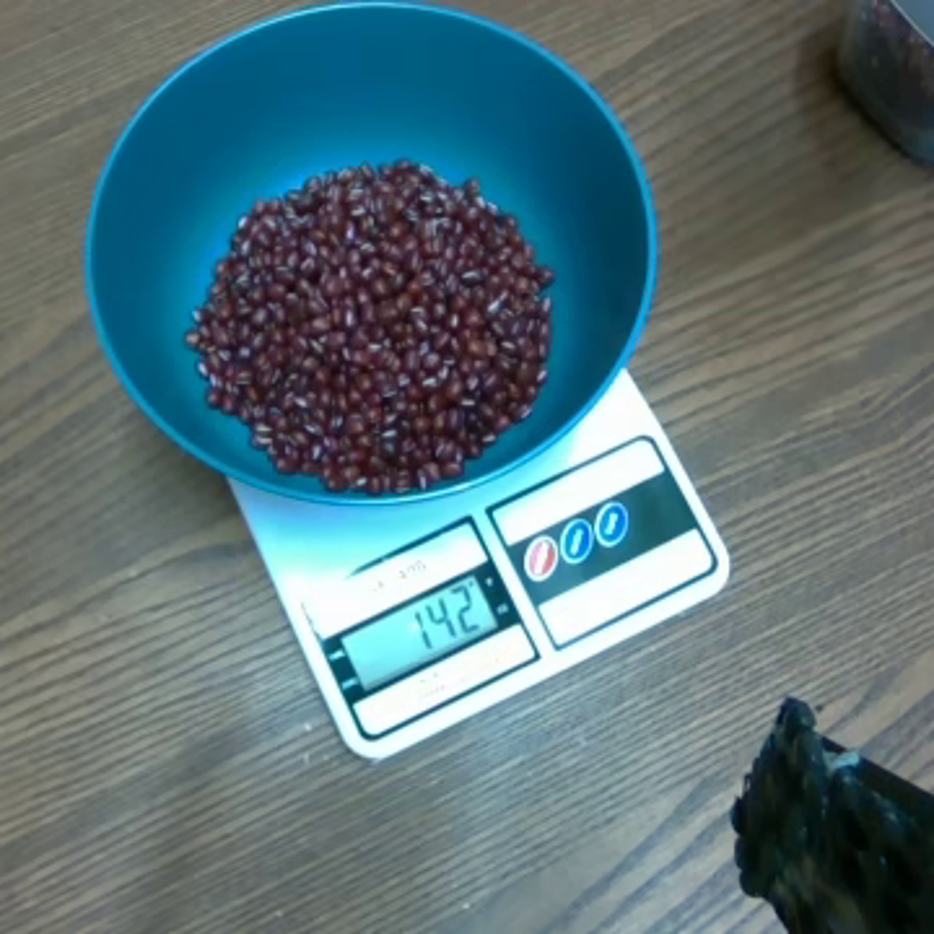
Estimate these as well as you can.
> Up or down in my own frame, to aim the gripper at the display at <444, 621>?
down
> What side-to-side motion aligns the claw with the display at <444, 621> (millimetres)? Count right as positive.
+29
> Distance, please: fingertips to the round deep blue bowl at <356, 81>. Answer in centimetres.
26
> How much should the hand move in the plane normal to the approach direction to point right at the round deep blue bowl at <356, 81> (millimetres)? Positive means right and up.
(-2, +64)
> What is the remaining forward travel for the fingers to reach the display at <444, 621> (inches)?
7
